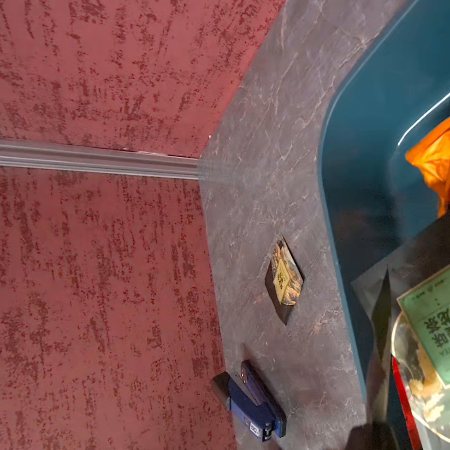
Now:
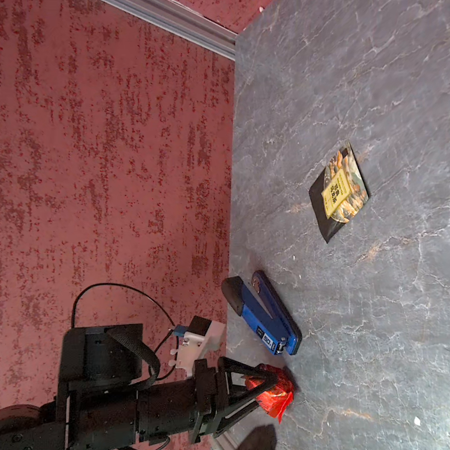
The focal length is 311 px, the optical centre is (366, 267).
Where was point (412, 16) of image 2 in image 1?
[299, 127]
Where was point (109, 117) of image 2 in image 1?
[100, 260]
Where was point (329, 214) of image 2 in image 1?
[280, 300]
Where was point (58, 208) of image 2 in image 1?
[66, 350]
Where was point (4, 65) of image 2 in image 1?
[11, 247]
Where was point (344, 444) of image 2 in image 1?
out of view
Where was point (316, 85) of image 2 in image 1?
[253, 192]
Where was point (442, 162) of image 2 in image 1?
hidden
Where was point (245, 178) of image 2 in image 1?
[222, 279]
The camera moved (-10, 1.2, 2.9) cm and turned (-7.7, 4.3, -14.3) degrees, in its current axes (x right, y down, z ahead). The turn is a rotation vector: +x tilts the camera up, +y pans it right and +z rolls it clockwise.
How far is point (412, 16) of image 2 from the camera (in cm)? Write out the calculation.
In image 1: (299, 127)
Lens distortion: small, but non-square pixels can throw off triangulation
Depth by eye ≈ 29.4 cm
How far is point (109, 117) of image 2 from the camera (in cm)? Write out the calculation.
In image 1: (100, 260)
Lens distortion: small, but non-square pixels can throw off triangulation
Depth by eye ≈ 51.6 cm
